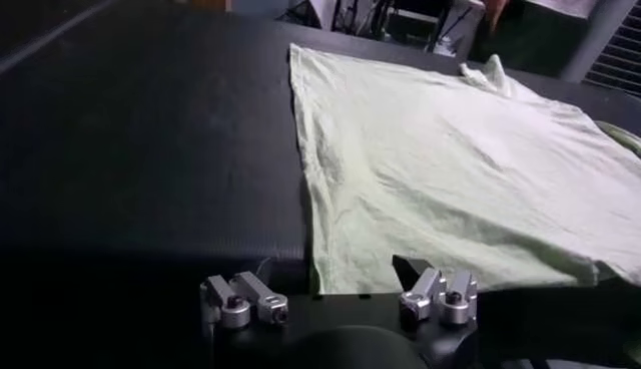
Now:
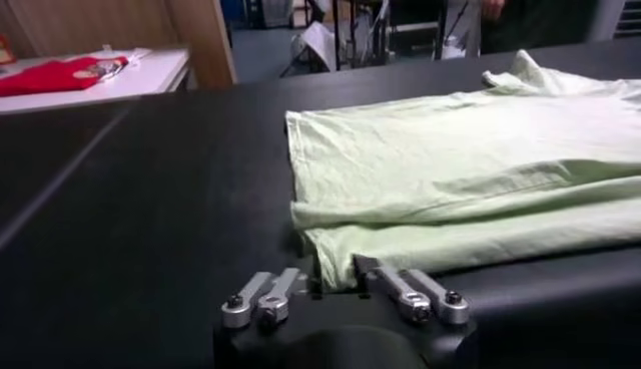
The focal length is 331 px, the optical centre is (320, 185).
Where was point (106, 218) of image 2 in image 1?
[80, 103]
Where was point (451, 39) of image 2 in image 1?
[445, 40]
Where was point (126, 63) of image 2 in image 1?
out of view
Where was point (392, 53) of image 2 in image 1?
[387, 35]
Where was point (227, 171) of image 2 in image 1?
[212, 94]
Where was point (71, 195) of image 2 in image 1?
[40, 69]
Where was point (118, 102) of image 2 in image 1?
out of view
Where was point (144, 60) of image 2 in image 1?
out of view
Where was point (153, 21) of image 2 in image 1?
out of view
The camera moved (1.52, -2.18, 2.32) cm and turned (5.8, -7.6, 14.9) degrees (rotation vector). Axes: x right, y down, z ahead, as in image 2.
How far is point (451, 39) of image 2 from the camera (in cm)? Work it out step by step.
Match in image 1: (445, 40)
Lens distortion: small
Without the rotation = (445, 40) rotated by (-5.8, 7.6, -14.9) degrees = (452, 39)
Parallax in x = 452 - 451 = 1 px, too small to triangulate
Depth ≈ 322.0 cm
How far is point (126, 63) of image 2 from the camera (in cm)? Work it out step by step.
Match in image 1: out of view, so can't triangulate
Depth ≈ 87.9 cm
